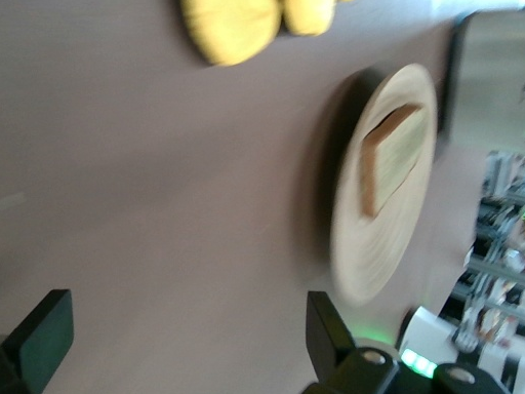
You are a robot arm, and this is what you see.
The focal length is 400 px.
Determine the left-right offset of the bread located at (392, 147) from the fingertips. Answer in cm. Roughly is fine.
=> Roughly 21 centimetres right.
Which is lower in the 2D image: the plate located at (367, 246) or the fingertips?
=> The fingertips are lower in the 2D image.
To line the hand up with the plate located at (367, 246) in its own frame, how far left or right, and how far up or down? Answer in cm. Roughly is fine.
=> Move 21 centimetres right and 8 centimetres down.
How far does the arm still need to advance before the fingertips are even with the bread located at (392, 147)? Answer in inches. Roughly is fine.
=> I'd say 12 inches.
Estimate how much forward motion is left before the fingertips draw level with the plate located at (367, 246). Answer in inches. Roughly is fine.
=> Close to 14 inches.
